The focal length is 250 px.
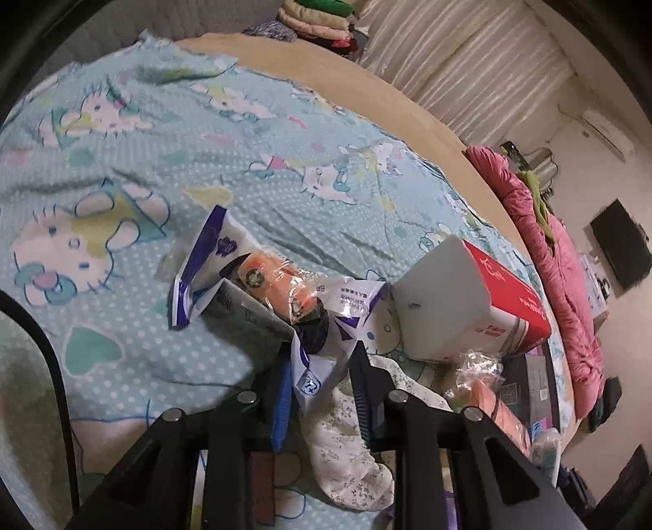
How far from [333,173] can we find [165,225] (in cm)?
18.2

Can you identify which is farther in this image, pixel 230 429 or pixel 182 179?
pixel 182 179

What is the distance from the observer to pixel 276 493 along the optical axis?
0.296ft

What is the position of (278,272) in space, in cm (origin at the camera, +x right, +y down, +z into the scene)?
(-1.9, -0.6, 10.8)

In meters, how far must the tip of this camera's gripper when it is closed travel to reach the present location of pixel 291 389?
0.03

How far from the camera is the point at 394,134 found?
452 millimetres

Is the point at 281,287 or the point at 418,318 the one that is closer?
the point at 281,287

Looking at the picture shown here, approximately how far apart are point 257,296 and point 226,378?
1.76 inches

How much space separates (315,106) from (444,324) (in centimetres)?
37.9

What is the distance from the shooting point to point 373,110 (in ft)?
1.61

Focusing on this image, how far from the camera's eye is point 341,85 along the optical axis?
1.655 feet

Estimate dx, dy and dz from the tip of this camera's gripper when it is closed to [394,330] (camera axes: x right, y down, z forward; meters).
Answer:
(0.057, 0.001, 0.062)

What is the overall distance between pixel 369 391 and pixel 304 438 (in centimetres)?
5.9

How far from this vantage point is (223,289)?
0.360ft

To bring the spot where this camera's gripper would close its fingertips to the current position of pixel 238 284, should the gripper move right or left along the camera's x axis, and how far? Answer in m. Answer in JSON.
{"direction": "left", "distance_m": 0.038}

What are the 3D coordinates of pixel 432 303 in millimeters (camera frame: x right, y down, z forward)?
(81, 13, 174)

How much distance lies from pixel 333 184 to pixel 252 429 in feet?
0.77

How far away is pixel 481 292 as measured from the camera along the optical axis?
0.450 feet

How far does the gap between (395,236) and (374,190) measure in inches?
2.76

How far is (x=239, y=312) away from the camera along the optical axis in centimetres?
11.6

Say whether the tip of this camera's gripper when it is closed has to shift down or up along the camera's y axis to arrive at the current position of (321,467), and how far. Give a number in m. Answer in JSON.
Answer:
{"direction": "down", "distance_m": 0.051}

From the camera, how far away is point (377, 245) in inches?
8.90

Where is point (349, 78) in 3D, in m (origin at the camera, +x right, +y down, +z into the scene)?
(0.090, -0.708, 0.636)

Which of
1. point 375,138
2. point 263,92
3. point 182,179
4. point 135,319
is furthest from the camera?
point 375,138

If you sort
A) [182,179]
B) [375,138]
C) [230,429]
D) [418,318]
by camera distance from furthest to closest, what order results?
[375,138] → [418,318] → [182,179] → [230,429]

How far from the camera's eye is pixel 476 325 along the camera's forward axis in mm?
139

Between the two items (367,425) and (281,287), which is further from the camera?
(281,287)
